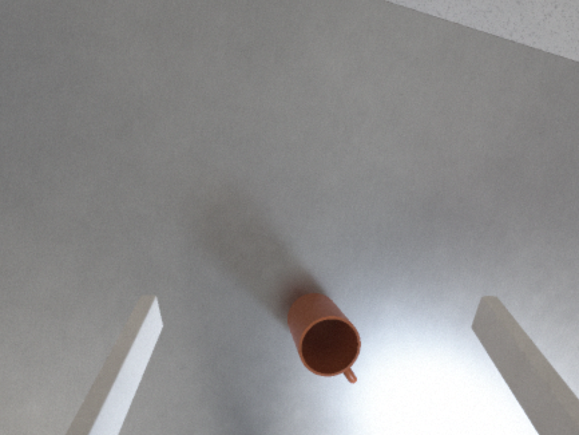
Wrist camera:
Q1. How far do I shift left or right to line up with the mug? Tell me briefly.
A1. Roughly 43 millimeters right for the mug.

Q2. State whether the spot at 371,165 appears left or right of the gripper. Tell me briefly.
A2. It's right for the spot at 371,165.

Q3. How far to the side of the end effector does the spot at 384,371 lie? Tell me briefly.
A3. Estimate: 124 millimeters right.

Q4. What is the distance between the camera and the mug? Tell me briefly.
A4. Around 463 millimeters.

